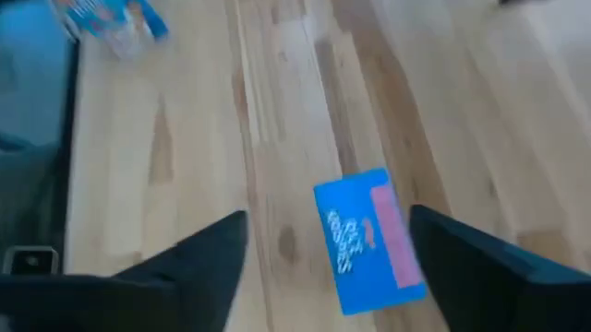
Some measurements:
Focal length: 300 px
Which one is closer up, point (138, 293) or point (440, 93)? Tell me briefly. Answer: point (138, 293)
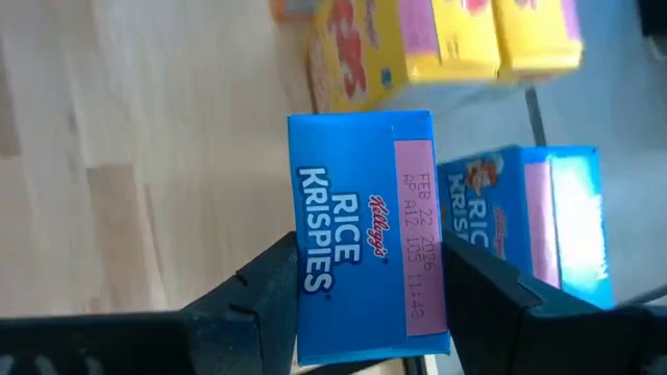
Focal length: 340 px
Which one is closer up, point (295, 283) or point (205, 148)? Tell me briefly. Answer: point (295, 283)
